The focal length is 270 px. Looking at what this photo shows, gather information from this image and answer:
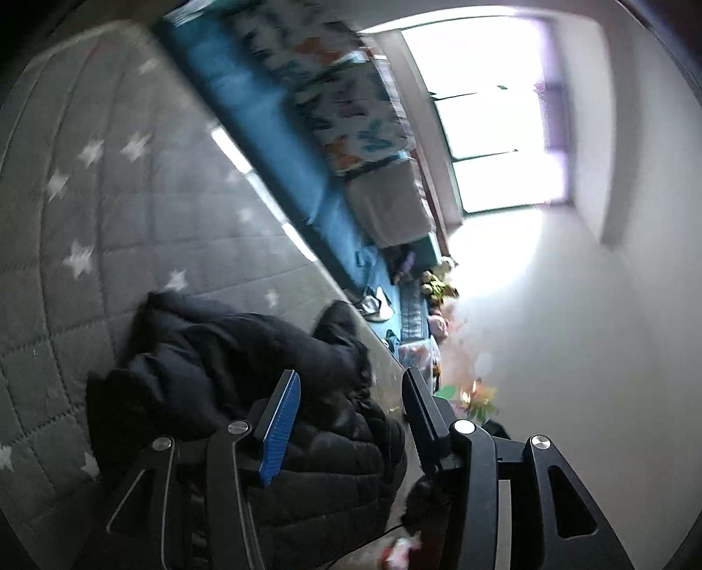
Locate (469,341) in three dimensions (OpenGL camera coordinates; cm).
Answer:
(106.1, -33.3, -224.1)

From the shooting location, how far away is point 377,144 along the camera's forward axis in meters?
1.436

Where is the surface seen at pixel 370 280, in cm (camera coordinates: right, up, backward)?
(13.9, 16.0, -185.3)

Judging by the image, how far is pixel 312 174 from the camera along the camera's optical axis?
4.312ft

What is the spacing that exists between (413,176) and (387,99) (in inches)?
22.53

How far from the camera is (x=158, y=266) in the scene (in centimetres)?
22.5

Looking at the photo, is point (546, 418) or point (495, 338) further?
point (495, 338)

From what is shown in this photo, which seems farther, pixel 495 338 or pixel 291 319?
pixel 495 338

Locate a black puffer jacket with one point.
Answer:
(246,364)

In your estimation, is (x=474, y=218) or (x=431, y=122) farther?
(x=474, y=218)

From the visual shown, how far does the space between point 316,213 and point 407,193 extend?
0.747 meters

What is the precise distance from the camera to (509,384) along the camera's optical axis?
186.3 cm

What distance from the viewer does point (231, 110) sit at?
0.759m

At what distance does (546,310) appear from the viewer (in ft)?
6.538

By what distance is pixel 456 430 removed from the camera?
0.251 ft

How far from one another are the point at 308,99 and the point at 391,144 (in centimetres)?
57.5

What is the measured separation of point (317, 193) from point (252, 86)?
0.674 meters

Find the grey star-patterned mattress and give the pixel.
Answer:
(110, 211)

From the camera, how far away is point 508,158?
224.9 cm
